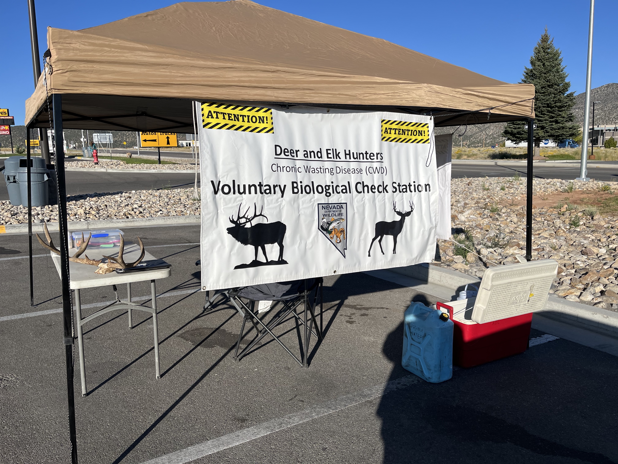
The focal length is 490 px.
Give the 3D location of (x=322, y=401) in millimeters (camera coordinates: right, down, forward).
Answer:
(103, 1251, 3615)

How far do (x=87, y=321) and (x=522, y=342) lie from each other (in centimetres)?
367

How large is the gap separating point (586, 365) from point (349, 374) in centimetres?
206

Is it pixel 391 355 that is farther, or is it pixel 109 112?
pixel 109 112

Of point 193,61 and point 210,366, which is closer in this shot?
point 193,61

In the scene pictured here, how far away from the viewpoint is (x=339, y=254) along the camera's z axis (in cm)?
427

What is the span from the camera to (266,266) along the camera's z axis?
154 inches

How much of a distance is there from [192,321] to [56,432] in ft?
7.10

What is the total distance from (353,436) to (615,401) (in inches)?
79.6

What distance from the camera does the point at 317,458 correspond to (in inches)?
116

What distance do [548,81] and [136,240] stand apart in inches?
1777

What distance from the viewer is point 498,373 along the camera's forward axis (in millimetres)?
4101

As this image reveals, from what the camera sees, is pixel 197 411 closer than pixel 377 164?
Yes

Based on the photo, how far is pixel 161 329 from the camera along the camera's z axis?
508 centimetres

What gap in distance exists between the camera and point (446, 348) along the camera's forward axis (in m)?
3.92

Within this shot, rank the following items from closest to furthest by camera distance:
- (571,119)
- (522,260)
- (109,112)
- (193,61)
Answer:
(193,61)
(109,112)
(522,260)
(571,119)

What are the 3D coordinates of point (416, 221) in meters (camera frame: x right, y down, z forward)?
(1.04, -0.10, 4.72)

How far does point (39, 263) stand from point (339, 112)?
5.96 meters

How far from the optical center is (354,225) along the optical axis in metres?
4.31

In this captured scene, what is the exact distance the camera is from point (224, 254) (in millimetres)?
3746

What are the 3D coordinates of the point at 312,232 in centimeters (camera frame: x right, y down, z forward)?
(3, 0, 410)

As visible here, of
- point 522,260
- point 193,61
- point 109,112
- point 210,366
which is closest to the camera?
point 193,61

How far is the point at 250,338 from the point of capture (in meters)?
4.82
